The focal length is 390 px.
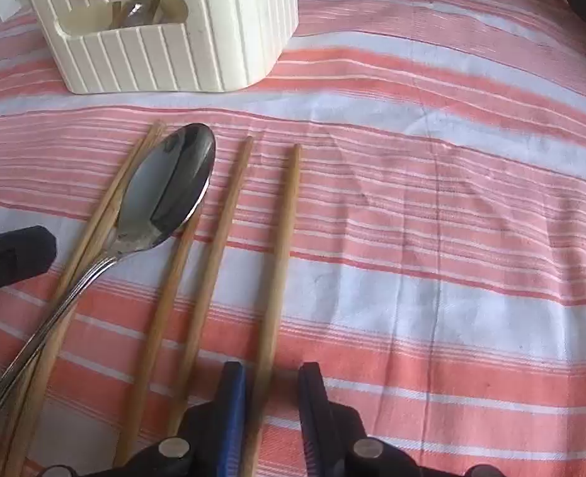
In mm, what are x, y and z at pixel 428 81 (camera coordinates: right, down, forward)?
(85, -99, 218)

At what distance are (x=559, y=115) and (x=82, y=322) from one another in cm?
29.8

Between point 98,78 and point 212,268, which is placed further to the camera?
point 98,78

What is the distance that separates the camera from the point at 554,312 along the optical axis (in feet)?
0.43

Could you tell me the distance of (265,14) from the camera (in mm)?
198

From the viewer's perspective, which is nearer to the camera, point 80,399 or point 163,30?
point 80,399

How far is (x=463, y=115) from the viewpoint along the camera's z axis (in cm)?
20.0

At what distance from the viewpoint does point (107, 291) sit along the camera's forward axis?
0.14 metres

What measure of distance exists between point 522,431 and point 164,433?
124mm

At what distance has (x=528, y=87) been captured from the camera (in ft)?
0.73

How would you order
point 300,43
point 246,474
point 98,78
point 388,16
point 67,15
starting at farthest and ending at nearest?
point 388,16 → point 300,43 → point 98,78 → point 67,15 → point 246,474

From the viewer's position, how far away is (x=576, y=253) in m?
0.14

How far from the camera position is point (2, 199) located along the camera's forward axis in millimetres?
179

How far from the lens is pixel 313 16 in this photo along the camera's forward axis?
277 millimetres

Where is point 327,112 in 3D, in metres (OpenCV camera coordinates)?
(0.019, -0.068, 0.201)

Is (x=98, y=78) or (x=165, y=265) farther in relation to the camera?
(x=98, y=78)

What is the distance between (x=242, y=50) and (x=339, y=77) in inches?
2.39

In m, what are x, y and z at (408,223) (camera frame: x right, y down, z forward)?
(0.049, -0.007, 0.158)

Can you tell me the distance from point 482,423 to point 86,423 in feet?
0.46

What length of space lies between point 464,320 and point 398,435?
4.9 centimetres

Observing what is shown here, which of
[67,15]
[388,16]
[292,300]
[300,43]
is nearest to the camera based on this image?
[292,300]

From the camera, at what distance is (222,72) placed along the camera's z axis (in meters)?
0.20

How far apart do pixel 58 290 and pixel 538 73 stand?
1.121 ft
